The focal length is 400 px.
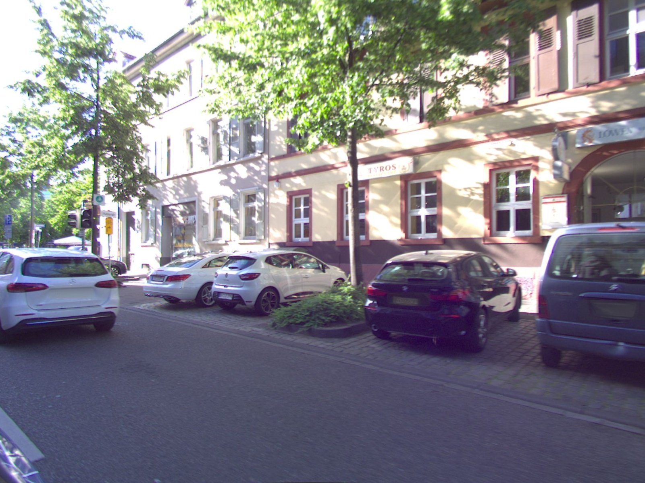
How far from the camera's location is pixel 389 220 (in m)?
13.7

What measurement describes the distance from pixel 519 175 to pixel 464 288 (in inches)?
392

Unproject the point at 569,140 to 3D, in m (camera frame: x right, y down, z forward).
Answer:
(6.29, -2.50, 10.33)

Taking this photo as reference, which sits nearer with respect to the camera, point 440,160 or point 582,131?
point 582,131

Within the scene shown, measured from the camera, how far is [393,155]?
44.6ft

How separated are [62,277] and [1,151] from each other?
25.5 m

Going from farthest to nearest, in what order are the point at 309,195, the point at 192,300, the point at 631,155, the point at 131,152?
the point at 131,152 > the point at 309,195 > the point at 631,155 > the point at 192,300

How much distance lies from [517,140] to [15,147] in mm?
28329

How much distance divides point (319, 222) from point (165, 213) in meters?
12.3

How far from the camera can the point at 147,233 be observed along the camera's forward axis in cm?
2611

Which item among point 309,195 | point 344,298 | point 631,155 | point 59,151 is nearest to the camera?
point 344,298

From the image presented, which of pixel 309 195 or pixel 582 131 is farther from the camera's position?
pixel 309 195

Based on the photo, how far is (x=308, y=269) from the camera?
10.2 meters

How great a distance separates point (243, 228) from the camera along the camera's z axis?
19204mm

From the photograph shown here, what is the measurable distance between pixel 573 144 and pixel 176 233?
21.4m

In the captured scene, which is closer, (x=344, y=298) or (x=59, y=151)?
(x=344, y=298)

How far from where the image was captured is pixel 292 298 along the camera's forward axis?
9.73 meters

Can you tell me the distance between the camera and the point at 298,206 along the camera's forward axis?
1738 centimetres

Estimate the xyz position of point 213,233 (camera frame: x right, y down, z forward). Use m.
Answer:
(-5.67, -0.41, 20.89)

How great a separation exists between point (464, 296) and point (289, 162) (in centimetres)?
1246

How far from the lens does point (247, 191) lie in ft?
61.9

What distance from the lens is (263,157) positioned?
18.0 metres

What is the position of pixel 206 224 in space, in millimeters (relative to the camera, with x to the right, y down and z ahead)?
(-6056, -852, 20897)
